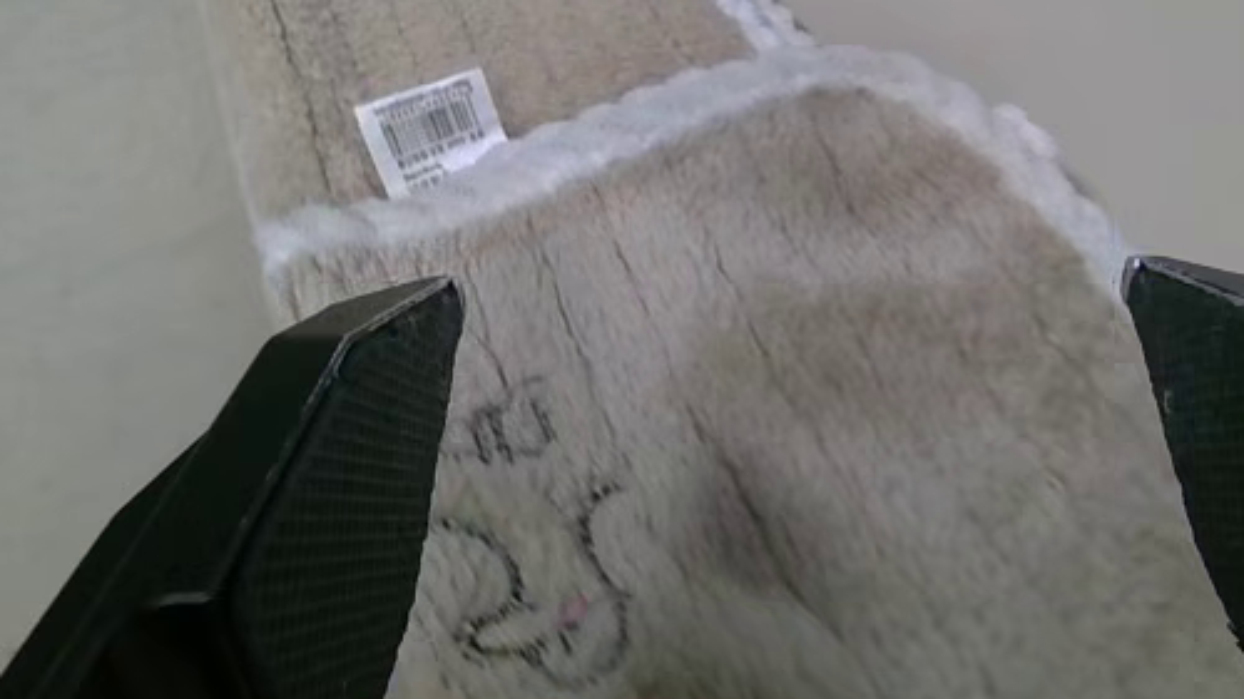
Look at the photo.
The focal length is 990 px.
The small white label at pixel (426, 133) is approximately 2 cm in width.
